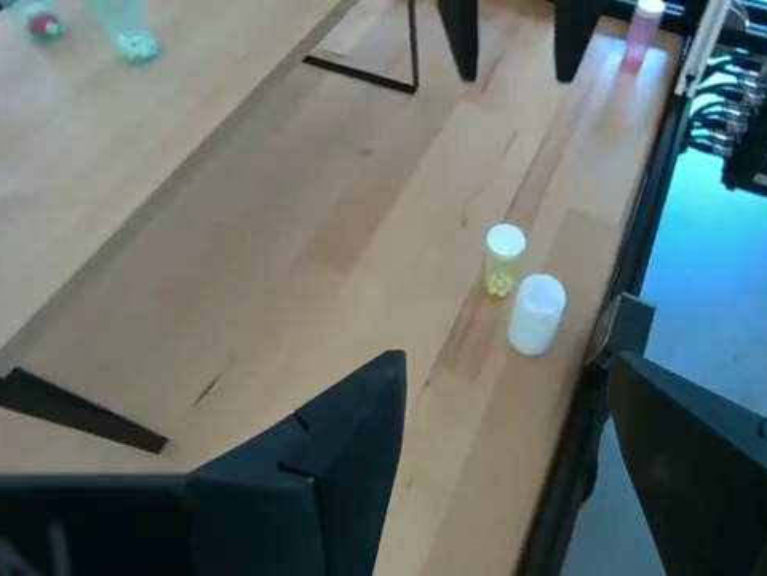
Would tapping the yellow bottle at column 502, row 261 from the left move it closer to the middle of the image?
no
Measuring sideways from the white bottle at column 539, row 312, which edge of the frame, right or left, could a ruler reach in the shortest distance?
right
